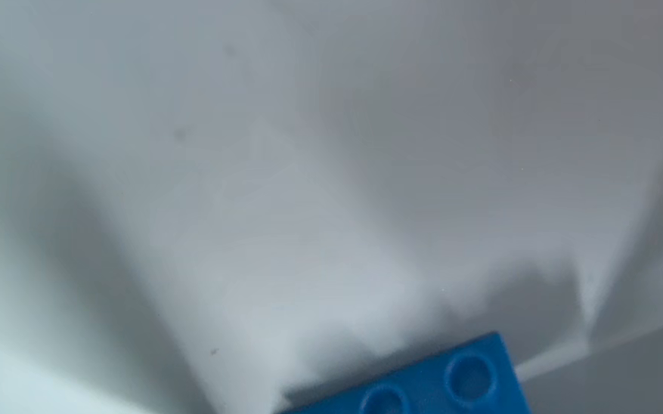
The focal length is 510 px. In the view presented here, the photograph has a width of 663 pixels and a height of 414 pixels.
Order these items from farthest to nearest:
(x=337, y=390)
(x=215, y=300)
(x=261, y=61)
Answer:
(x=337, y=390), (x=215, y=300), (x=261, y=61)

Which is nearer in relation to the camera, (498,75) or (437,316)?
(498,75)

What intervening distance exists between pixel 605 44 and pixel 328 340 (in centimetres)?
6.3

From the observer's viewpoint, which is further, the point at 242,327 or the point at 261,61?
the point at 242,327

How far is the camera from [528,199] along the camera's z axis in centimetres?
7.5

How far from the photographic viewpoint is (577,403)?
0.107 m

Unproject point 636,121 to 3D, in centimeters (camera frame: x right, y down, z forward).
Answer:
(4.4, -1.2, 6.7)

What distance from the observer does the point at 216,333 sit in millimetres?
86

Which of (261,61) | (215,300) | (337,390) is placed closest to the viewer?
(261,61)

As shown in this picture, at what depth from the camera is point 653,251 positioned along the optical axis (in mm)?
87

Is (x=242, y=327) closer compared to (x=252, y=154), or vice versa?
(x=252, y=154)

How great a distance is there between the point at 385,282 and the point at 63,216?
4.5 cm

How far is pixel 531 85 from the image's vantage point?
6.1cm

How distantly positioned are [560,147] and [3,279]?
76 millimetres

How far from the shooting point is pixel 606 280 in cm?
9.1

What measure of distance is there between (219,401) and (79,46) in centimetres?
6.7

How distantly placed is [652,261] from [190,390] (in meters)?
0.087

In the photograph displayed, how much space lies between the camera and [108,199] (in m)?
0.066

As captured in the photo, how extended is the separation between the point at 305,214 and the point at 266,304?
0.061 feet

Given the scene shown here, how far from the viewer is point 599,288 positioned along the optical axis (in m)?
0.093

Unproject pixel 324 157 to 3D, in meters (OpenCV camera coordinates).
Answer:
(0.000, -0.006, 0.065)

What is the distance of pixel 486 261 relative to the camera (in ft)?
0.272

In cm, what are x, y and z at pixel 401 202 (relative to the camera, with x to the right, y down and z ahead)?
(1.0, -0.1, 7.2)
